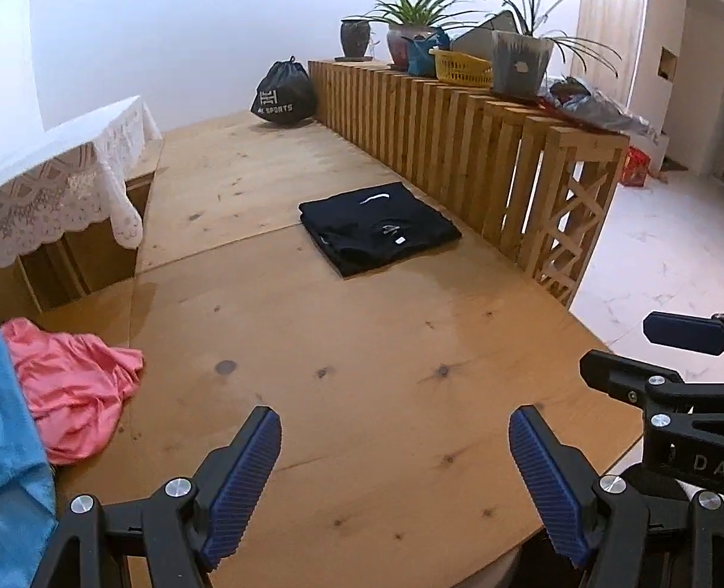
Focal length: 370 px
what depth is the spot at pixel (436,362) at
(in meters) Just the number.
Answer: 0.486
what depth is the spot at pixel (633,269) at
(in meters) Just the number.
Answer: 1.348
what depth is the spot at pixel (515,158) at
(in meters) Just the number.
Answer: 0.585
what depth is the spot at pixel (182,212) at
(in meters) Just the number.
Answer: 0.855
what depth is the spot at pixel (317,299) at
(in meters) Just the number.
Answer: 0.589
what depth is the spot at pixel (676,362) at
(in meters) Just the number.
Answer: 0.912
